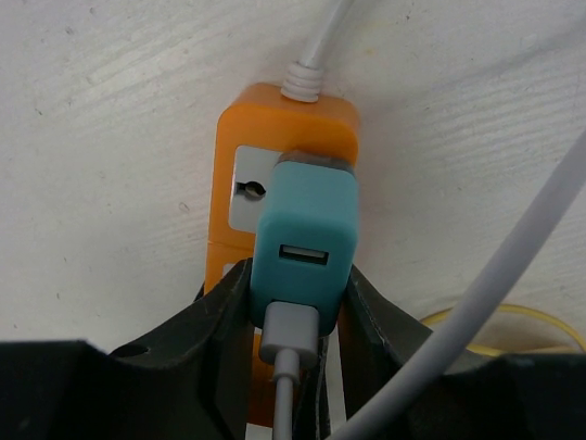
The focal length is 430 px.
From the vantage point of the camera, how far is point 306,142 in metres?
0.14

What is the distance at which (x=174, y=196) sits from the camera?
0.20 metres

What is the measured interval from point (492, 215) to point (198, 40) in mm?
137

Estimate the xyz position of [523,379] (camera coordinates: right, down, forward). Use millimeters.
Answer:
(19, 13, 34)

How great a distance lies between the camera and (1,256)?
0.754 feet

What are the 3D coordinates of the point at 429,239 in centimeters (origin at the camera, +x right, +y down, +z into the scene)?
(6.0, 0.9, 18.6)

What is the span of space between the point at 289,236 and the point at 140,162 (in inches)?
4.13

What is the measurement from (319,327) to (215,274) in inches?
2.40

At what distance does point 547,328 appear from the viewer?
0.643 feet

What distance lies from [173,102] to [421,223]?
0.12 meters

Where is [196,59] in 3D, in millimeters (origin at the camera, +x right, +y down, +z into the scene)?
(-37, -62, 166)

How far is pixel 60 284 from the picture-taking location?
232 mm

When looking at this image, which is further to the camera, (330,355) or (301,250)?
(301,250)

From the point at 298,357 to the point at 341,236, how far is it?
0.04 metres

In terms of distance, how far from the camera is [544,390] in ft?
0.11

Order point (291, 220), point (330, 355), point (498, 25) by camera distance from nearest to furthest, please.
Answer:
point (330, 355)
point (291, 220)
point (498, 25)

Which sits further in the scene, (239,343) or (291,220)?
(291,220)

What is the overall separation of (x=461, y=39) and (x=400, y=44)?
21mm

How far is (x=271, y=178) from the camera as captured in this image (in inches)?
5.02

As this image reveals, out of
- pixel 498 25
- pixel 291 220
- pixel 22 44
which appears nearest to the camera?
pixel 291 220

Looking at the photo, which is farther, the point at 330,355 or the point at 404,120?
the point at 404,120

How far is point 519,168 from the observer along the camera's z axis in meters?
0.17

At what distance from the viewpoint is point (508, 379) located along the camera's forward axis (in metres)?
0.03
